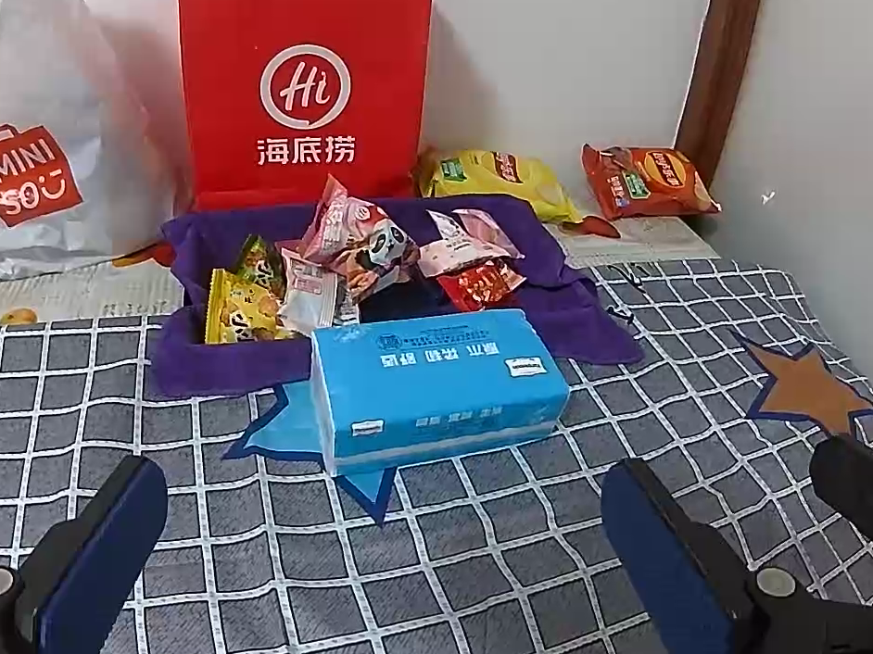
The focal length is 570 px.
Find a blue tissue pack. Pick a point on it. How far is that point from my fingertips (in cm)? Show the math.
Where the fingertips would meet: pixel (381, 453), depth ≈ 13.1 cm
Blue tissue pack: pixel (406, 391), depth ≈ 34.0 cm
Forward = object depth − fingertip depth = 34.0 − 13.1 = 20.9 cm
Right of the fingertips ≈ 1.4 cm
Down from the fingertips ≈ 1.7 cm
Total distance = √(forward² + right² + down²) = √(20.9² + 1.4² + 1.7²) = 21.0 cm
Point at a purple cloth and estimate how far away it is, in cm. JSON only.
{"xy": [561, 303], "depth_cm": 48.2}
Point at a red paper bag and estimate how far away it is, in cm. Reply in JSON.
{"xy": [303, 56], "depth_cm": 48.1}
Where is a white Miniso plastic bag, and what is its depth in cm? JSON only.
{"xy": [20, 123], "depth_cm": 39.7}
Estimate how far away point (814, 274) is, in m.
0.59
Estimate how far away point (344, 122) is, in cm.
52.9
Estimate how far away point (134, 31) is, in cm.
51.0
